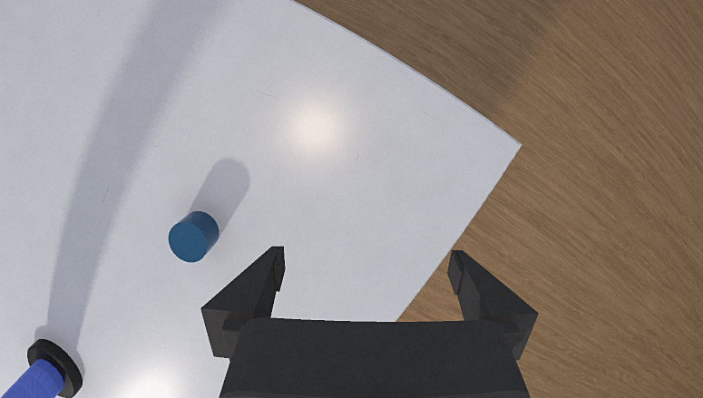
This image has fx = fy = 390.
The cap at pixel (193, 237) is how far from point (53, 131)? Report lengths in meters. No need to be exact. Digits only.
0.19
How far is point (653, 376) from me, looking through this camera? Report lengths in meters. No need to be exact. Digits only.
1.42
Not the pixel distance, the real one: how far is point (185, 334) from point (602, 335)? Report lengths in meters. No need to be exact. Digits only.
1.65
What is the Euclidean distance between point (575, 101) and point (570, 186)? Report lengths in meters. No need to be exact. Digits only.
0.29
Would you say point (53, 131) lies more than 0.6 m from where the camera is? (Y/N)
N
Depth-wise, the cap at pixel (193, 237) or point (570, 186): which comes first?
cap at pixel (193, 237)
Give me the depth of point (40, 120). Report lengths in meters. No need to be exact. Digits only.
0.30
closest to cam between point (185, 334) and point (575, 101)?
point (185, 334)
